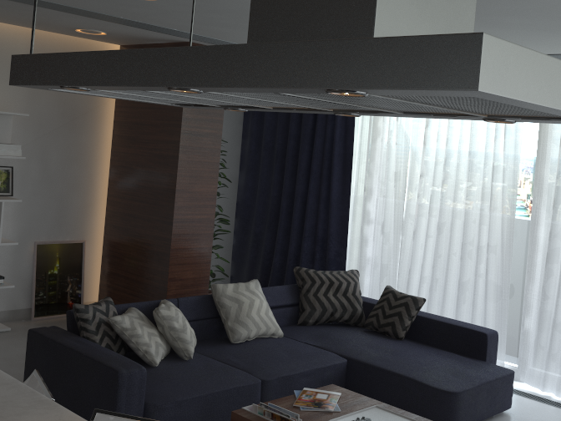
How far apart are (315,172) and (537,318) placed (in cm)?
262

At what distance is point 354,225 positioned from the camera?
23.4ft

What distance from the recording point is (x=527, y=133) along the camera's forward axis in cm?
596

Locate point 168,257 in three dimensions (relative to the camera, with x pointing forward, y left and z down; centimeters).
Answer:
(639, 95, 40)

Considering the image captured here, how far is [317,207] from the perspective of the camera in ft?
24.2

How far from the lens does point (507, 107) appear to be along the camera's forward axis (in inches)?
37.3

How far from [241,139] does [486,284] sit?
10.8 ft

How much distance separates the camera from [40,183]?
6.72m

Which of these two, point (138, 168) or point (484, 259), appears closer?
point (484, 259)

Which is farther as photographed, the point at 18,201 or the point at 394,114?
the point at 18,201

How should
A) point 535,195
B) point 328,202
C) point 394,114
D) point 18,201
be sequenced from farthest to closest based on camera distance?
point 328,202 > point 18,201 > point 535,195 > point 394,114

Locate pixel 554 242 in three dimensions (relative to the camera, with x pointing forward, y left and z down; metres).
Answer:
(5.62, -2.12, 0.25)

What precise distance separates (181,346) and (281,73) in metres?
4.08

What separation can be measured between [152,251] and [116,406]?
106 inches

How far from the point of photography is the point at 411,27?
1003 millimetres

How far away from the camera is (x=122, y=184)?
6895mm

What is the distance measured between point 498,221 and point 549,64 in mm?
5448

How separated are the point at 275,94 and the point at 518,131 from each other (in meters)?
5.18

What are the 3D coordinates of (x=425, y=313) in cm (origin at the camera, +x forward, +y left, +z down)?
(588, -115, 82)

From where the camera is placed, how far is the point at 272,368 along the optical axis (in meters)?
4.84

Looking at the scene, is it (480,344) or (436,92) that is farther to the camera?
(480,344)

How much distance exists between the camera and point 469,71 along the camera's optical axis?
0.74 meters

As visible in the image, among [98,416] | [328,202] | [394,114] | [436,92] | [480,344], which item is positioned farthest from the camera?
[328,202]
